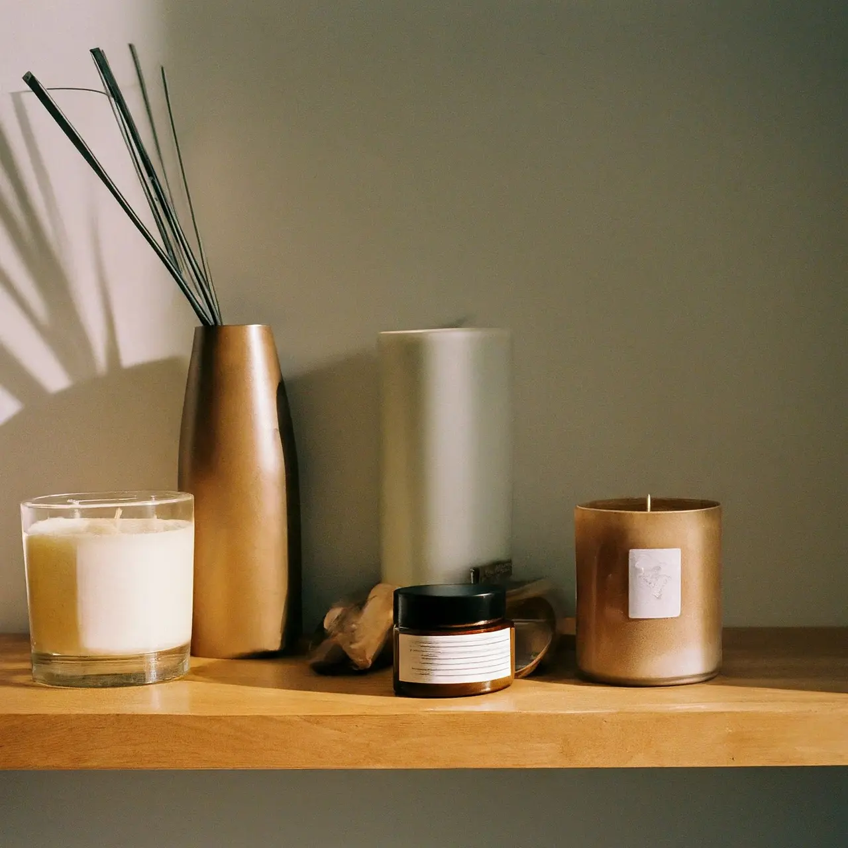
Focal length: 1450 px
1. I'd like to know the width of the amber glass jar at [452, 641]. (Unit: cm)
5.9
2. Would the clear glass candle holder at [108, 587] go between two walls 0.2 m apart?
yes
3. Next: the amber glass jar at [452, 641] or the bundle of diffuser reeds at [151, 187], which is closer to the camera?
amber glass jar
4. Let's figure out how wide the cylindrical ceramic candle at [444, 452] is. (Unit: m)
0.070
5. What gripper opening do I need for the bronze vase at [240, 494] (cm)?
6.4
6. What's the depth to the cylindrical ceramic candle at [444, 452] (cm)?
78.2
